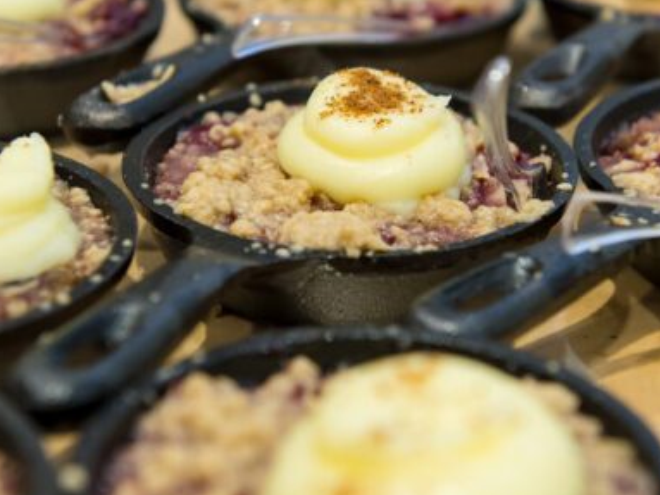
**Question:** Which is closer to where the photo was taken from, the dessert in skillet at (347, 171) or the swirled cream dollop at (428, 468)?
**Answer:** The closer one is the swirled cream dollop.

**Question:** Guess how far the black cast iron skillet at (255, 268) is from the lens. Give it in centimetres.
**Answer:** The black cast iron skillet at (255, 268) sits about 48.5 centimetres away.

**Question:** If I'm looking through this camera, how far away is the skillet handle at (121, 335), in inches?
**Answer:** Close to 17.9 inches.

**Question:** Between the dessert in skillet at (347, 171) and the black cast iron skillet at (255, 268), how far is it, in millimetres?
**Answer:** I'd say 40 millimetres.

